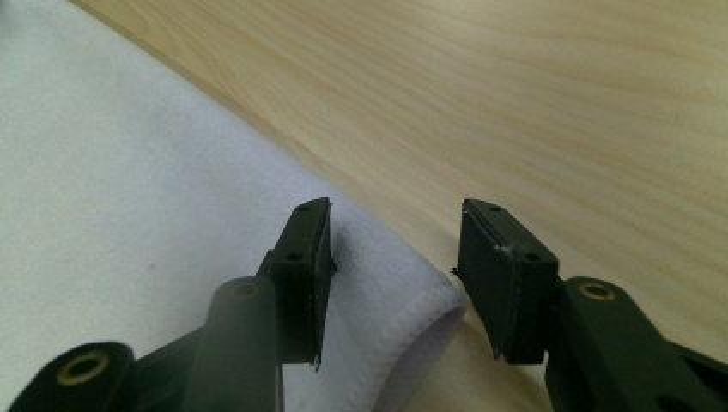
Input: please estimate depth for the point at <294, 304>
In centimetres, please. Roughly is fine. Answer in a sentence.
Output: Along the camera's viewing axis, the point at <294, 304> is 7 cm out.
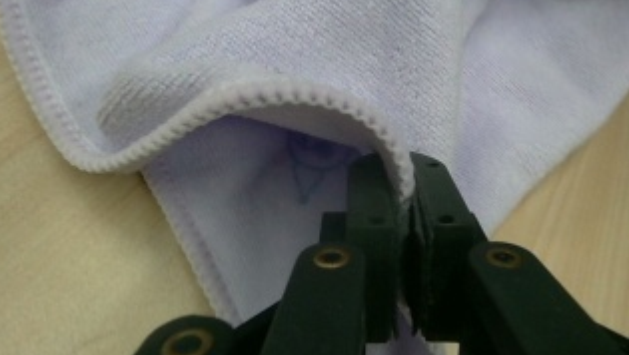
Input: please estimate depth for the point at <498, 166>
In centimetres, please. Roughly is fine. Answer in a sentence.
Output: Along the camera's viewing axis, the point at <498, 166> is 16 cm out.
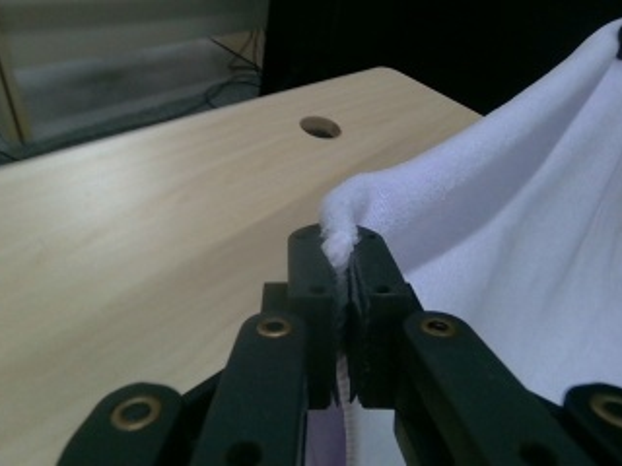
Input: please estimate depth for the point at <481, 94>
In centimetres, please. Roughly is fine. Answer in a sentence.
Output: Along the camera's viewing axis, the point at <481, 94> is 123 cm out.
